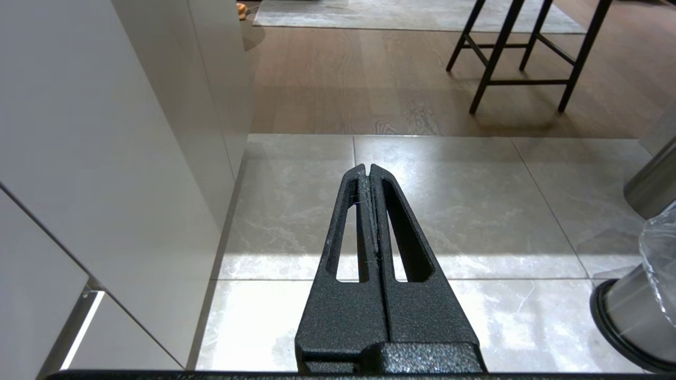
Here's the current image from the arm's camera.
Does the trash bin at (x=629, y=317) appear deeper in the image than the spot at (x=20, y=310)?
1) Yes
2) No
1)
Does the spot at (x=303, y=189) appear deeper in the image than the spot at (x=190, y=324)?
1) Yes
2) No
1)
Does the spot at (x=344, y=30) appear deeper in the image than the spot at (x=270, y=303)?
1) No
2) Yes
2)
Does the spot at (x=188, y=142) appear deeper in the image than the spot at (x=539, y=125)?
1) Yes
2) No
2)
